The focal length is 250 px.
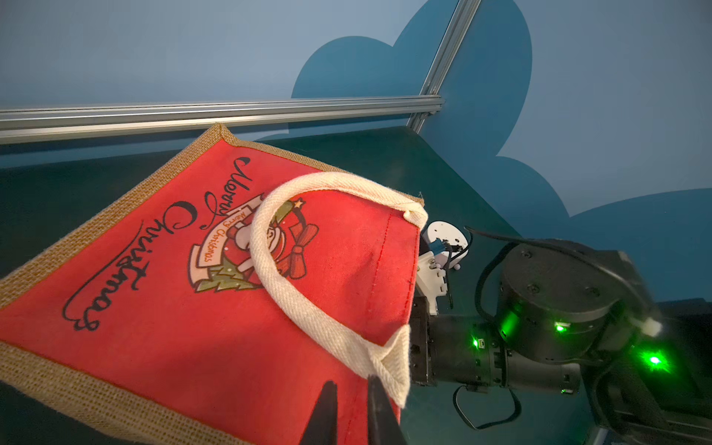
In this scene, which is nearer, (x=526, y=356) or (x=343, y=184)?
(x=526, y=356)

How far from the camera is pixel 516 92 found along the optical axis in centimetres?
55.9

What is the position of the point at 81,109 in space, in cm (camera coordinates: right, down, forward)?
(-38.1, -17.2, 35.1)

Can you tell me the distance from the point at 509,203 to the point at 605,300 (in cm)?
56.3

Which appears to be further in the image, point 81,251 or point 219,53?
point 219,53

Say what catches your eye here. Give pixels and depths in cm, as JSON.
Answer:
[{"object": "canvas bag", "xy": [193, 308], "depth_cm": 17.4}]

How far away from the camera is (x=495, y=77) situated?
0.583m

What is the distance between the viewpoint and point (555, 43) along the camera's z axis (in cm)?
48.1

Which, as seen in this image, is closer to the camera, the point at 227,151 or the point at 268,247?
the point at 268,247

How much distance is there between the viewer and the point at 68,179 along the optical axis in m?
0.366

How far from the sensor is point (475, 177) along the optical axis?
69.1cm

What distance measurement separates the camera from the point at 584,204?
1.680 ft

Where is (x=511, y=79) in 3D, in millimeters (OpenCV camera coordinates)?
(360, -335, 558)

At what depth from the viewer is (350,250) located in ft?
0.708

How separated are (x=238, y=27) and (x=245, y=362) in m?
0.482

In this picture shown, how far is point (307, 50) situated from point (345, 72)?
10.4 cm

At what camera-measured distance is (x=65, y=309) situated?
0.164 meters

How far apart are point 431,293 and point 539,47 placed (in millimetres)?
566
